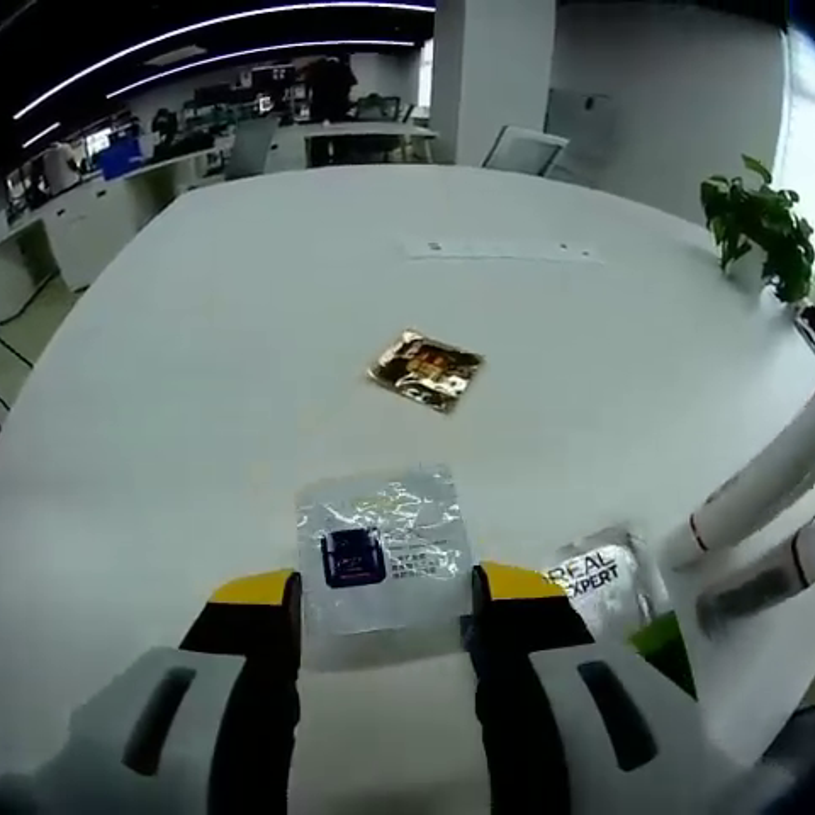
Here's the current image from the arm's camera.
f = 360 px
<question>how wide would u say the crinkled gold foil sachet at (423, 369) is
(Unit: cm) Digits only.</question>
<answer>6.6</answer>
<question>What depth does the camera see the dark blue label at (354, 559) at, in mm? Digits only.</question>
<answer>116</answer>
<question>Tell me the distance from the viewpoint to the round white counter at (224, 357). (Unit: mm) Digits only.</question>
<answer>261</answer>
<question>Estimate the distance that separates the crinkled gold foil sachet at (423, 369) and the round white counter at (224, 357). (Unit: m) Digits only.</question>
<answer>0.154</answer>
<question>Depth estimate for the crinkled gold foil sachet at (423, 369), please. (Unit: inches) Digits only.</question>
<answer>9.9</answer>
